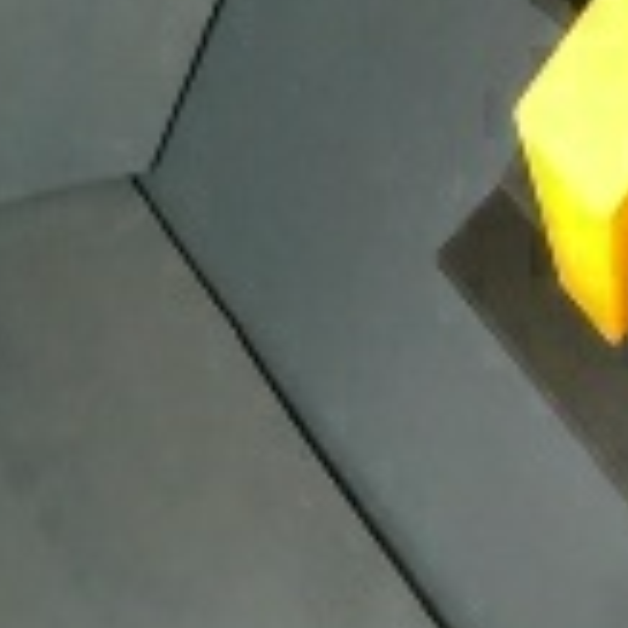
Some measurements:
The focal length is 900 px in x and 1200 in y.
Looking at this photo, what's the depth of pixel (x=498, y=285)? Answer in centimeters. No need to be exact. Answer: About 38 cm.
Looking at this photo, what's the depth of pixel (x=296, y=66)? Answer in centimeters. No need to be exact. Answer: About 46 cm.
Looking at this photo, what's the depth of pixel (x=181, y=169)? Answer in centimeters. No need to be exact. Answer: About 52 cm.
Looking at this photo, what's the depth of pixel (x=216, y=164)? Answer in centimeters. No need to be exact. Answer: About 50 cm.
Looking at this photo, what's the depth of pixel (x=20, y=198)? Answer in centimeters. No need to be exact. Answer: About 54 cm.
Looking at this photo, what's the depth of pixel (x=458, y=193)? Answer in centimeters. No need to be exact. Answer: About 41 cm.
